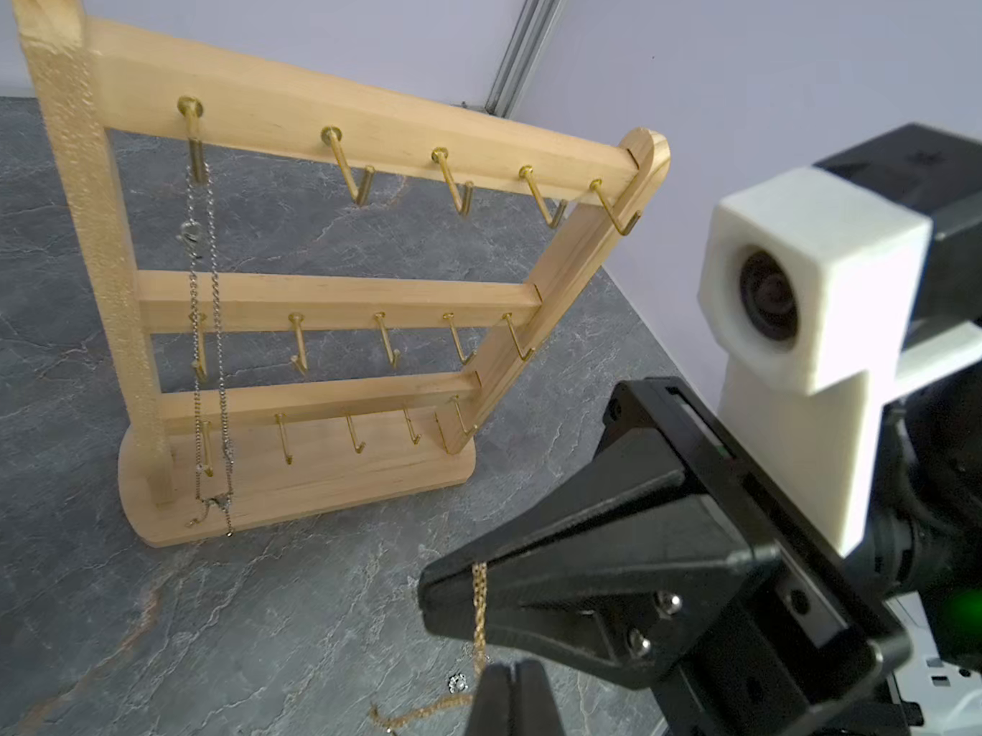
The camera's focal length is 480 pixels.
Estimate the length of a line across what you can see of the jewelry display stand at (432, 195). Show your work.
Real span ≈ 23.7 cm
Endpoints: (87, 269), (666, 146)
Span in pixels = √((666 − 87)² + (269 − 146)²) = 592 px
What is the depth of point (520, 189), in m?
0.210
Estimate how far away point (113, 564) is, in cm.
29.5
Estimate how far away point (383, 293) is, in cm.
24.6
